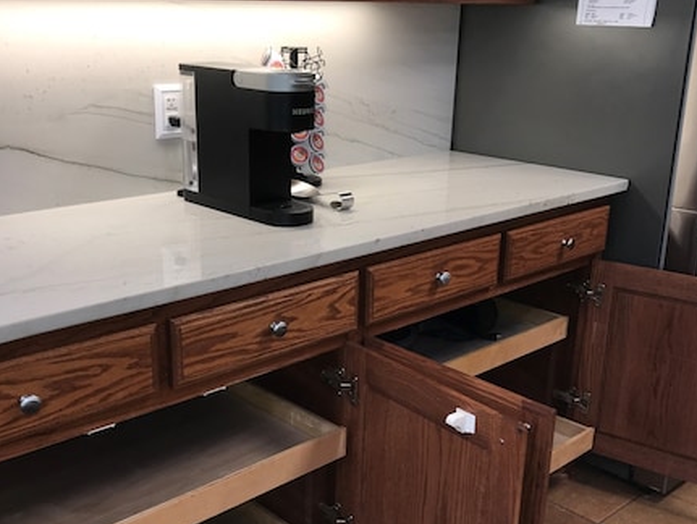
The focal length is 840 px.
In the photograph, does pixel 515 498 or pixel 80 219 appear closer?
pixel 515 498

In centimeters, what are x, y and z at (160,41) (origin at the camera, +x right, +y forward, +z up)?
(-41, 186, 48)

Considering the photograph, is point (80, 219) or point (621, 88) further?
point (621, 88)

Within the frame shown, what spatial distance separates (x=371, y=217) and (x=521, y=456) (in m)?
0.65

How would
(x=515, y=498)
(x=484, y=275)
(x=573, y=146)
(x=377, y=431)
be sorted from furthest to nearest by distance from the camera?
(x=573, y=146) > (x=484, y=275) > (x=377, y=431) > (x=515, y=498)

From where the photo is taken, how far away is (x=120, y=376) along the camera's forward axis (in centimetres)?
126

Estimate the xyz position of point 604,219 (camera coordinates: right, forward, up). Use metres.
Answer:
(0.65, 2.19, 0.11)

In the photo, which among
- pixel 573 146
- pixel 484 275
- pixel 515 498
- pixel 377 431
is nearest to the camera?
pixel 515 498

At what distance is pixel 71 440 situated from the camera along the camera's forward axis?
1613mm

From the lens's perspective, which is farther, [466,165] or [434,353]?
[466,165]

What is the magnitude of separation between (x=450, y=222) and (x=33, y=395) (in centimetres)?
90

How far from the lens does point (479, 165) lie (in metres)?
2.36

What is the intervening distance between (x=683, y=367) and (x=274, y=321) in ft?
3.69

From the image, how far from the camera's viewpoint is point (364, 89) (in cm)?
231

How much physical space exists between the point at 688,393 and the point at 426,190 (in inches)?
31.7

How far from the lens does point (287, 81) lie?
1.54 meters

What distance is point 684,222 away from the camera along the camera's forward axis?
6.97ft

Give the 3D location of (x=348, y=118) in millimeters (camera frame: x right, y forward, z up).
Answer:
(-1, 2288, 383)

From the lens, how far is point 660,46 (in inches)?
82.8

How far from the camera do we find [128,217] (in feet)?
5.57

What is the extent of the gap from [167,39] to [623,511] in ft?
5.49

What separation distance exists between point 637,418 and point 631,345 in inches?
7.6

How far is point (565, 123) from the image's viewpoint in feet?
7.64
